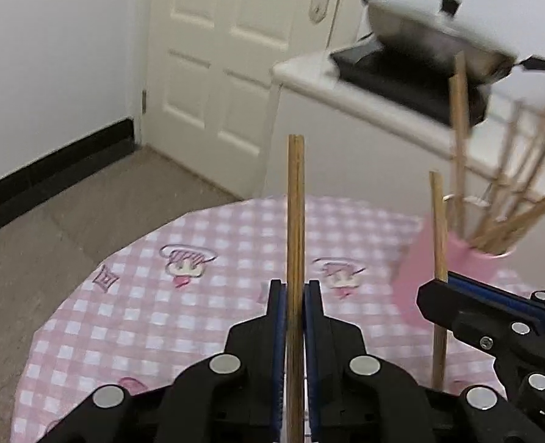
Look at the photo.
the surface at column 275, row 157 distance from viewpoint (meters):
0.69
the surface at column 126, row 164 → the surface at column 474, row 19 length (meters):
1.48
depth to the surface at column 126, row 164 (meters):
1.62
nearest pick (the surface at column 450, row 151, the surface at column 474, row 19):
surface at column 450, row 151
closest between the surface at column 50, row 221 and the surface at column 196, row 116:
surface at column 50, row 221
